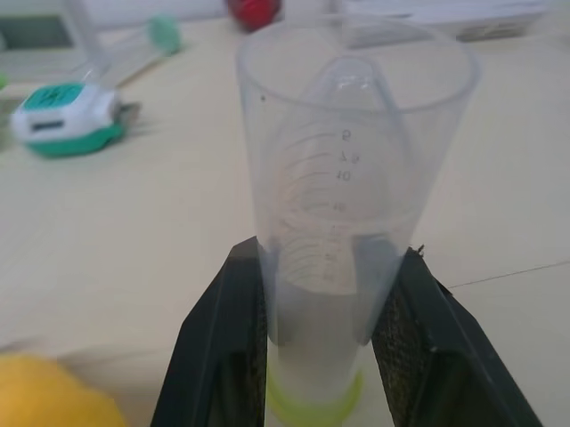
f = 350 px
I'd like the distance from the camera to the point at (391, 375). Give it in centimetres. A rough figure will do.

Roughly 7 cm

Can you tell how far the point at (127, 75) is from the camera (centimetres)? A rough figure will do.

Roughly 34 cm

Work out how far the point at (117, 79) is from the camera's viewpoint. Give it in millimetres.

Roughly 339 mm

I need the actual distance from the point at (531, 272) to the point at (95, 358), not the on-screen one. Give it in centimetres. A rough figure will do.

Roughly 21 cm

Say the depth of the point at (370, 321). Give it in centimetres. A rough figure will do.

Roughly 7 cm

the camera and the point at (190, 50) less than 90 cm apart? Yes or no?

Yes

